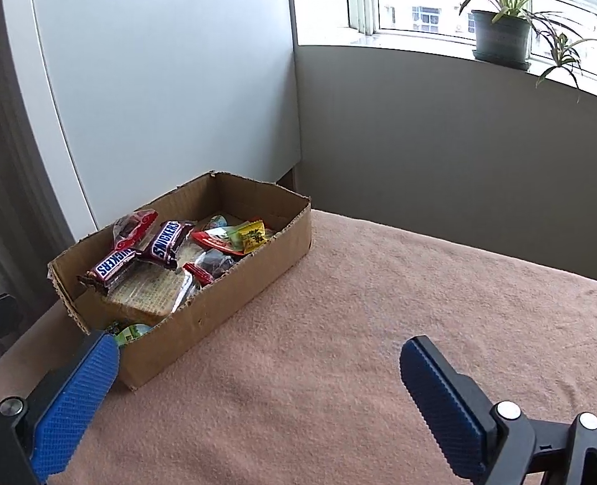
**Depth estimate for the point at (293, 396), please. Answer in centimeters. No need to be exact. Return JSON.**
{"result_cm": 25}

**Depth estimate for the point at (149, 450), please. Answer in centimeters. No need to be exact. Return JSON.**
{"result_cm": 20}

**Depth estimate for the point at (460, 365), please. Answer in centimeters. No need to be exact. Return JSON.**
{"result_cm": 26}

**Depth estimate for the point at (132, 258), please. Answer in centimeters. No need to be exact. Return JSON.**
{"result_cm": 30}

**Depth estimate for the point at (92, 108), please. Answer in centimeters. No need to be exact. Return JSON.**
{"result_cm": 33}

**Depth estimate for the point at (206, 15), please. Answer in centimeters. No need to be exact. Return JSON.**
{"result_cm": 46}

